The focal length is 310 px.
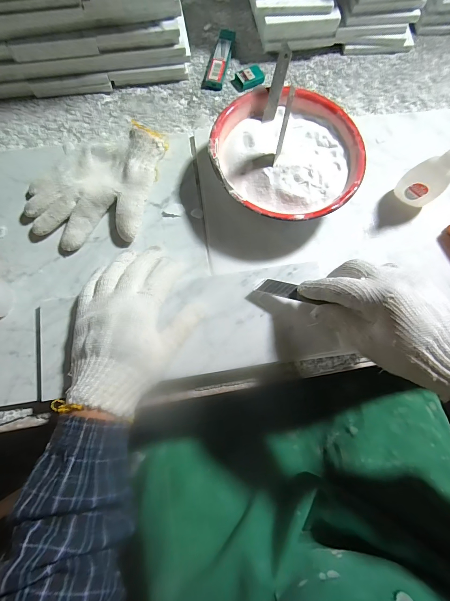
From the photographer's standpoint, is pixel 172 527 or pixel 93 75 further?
pixel 93 75

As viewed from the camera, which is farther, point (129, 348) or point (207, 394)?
point (207, 394)

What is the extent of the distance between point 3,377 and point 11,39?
38.9 cm

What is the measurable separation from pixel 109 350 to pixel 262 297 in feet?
0.531

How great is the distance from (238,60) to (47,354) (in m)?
0.463

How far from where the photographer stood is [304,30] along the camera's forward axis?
0.415 m

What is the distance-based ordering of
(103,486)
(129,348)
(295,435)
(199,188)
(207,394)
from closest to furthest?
1. (103,486)
2. (129,348)
3. (207,394)
4. (199,188)
5. (295,435)

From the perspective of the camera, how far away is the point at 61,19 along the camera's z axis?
1.153ft

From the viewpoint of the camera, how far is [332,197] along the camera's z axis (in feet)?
1.093

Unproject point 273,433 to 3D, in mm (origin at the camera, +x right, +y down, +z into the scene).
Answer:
(72, 199, 458)

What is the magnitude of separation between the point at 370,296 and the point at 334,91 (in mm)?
349

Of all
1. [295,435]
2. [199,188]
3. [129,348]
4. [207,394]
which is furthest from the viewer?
[295,435]

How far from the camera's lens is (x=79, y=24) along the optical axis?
14.20 inches

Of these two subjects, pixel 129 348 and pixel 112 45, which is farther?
pixel 112 45

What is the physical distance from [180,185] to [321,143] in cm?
17.3

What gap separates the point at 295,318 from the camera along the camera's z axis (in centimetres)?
32.9

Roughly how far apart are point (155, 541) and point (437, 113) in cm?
64.3

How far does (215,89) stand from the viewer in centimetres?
42.3

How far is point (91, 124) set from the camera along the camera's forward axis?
1.333 feet

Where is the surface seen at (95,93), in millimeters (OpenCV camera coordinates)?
(-177, -282, 419)

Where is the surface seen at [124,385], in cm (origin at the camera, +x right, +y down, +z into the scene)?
(-8.6, 7.3, 26.2)

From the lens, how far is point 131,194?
34.7 centimetres

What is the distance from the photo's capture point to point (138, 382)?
26.9 centimetres
